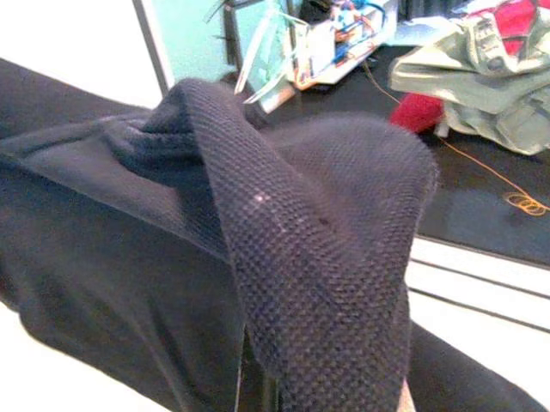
Can you estimate how far the cloth at pixel x=309, y=257 is from the point at x=510, y=253? Answer: About 131.1 cm.
Depth to the point at x=508, y=69, please. Answer: Close to 49.2 cm.
camera to the cloth at pixel x=309, y=257 distance pls Answer: Depth: 6.0 cm.
camera to the point at x=253, y=256 distance pls Answer: 6.0 cm, roughly.
the camera and the point at x=465, y=290 more than 200 cm apart? Yes or no? Answer: no
From the camera, how far is the point at x=179, y=227? Answer: About 8.0 cm.
What's farther from the viewpoint: the point at x=510, y=253 or the point at x=388, y=174? Answer: My answer is the point at x=510, y=253.
How far off is the point at x=388, y=174 from the point at x=214, y=124? Answer: Best guess: 3.7 cm.
